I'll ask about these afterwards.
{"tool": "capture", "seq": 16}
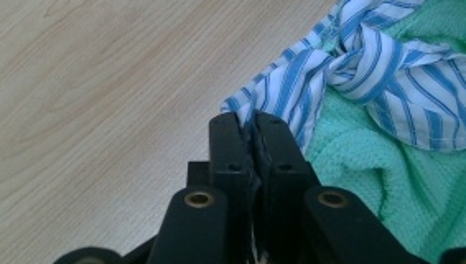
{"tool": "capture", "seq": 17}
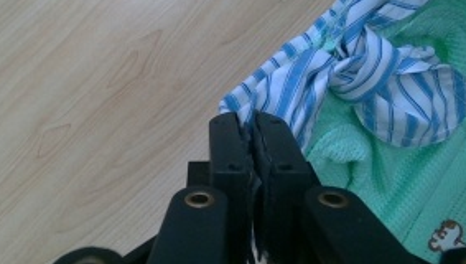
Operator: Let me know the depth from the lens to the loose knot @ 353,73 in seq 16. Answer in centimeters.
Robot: 10.5 cm
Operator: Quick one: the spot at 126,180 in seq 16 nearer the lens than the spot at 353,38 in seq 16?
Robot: no
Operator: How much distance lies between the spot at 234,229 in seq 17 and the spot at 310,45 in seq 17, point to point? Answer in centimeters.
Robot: 6.3 cm
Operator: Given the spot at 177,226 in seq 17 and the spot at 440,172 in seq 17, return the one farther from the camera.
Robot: the spot at 440,172 in seq 17
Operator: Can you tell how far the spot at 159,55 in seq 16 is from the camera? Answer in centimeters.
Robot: 19.6 cm
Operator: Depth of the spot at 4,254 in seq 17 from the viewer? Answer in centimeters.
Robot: 21.7 cm
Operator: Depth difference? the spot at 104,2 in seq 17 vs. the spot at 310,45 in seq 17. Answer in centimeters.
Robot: 17.7 cm
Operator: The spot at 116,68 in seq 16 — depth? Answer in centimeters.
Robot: 19.3 cm
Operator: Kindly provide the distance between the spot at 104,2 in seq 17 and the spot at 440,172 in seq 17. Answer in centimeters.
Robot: 27.2 cm
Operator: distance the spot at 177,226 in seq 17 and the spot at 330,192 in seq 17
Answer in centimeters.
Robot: 3.1 cm
